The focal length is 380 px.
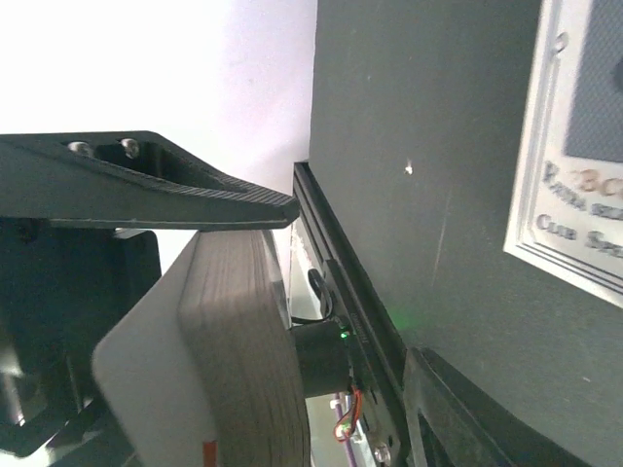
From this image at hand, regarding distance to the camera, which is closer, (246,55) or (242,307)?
(242,307)

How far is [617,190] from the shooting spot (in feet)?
0.298

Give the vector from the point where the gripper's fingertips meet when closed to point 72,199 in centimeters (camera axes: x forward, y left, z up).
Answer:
(0.1, 6.3, 4.2)

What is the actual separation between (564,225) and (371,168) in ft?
0.634

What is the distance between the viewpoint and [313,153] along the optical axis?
1.504 feet

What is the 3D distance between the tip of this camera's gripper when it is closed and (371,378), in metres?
0.210

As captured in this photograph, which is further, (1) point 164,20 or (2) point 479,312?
(1) point 164,20

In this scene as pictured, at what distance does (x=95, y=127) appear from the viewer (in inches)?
19.40

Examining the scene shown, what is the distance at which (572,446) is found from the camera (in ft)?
0.435

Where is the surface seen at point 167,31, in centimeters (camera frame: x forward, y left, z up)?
(44.1, 16.3, 23.7)

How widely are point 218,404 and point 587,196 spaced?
4.05 inches

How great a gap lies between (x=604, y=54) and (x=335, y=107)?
0.941 ft

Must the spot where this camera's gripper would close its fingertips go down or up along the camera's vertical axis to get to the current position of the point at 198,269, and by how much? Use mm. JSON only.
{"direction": "up", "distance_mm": 26}

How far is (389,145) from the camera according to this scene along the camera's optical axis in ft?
0.838

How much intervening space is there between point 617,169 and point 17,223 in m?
0.155

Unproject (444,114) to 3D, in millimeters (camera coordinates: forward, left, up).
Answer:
(191, -69, 61)

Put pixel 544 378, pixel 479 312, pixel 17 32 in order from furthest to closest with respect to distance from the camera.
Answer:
pixel 17 32 → pixel 479 312 → pixel 544 378

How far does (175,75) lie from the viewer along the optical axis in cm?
47.1

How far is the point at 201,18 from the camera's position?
43.9cm

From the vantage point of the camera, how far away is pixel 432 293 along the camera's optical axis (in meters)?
0.217

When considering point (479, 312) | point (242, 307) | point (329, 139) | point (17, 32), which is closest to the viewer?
point (242, 307)

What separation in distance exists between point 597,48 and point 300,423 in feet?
0.369

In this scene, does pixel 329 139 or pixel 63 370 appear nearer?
pixel 63 370

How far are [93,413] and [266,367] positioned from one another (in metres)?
0.100

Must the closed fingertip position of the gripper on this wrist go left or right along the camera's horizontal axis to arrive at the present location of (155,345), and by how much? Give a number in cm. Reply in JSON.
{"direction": "left", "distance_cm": 2.8}

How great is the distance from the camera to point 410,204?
0.770 feet

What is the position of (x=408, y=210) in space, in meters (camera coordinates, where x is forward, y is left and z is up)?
(0.238, -0.063, 0.015)
